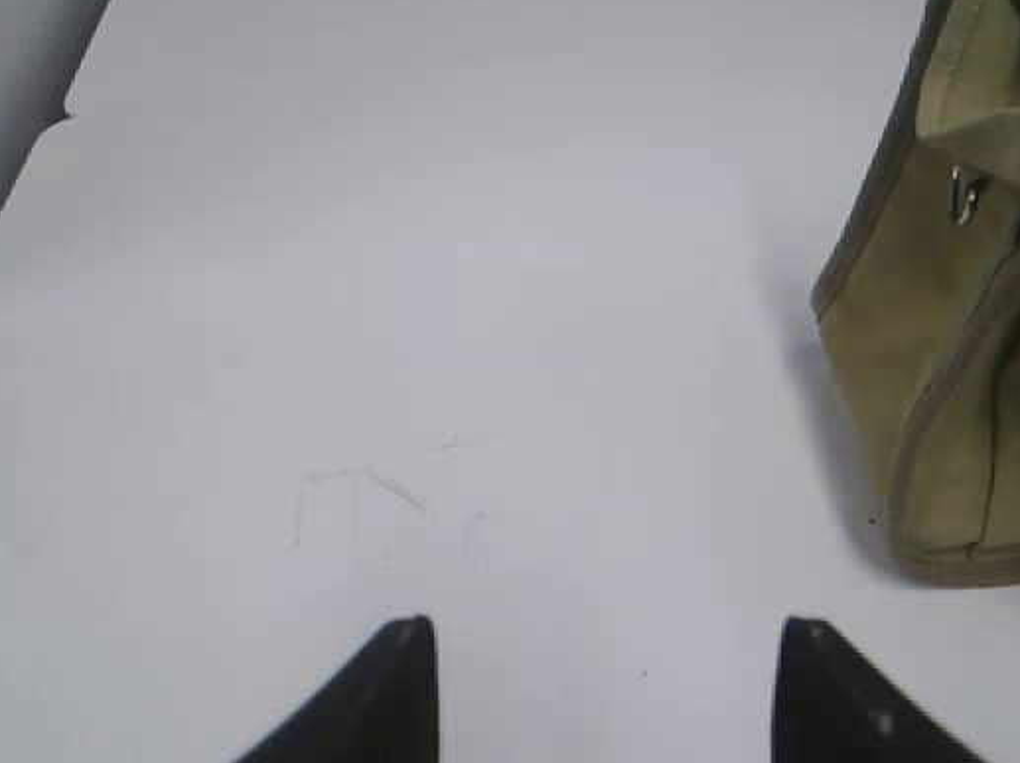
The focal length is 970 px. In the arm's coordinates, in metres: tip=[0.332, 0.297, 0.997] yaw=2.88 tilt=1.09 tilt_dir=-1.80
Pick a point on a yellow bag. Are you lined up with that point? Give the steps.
Yellow bag: pixel (1019, 383)
Going straight down, the gripper lands: below the image
Gap right in the image ≈ 0.132 m
Gap up in the image ≈ 0.170 m
Image right, in the arm's axes = (cos(yaw), sin(yaw)) = (cos(2.88), sin(2.88)) = (-0.966, 0.259)
Image up, in the arm's axes = (-sin(yaw), cos(yaw)) = (-0.259, -0.966)
Move = gap right × image right + gap up × image up = 0.132 × (-0.966, 0.259) + 0.170 × (-0.259, -0.966) = (-0.172, -0.130) m
Goal = tip + move = (0.332, 0.297) + (-0.172, -0.130) = (0.160, 0.167) m
Distance to move = √((-0.172)² + (-0.130)²) = 0.216 m
Lined up (within 0.02 m)? 0.216 ≥ 0.02, so no
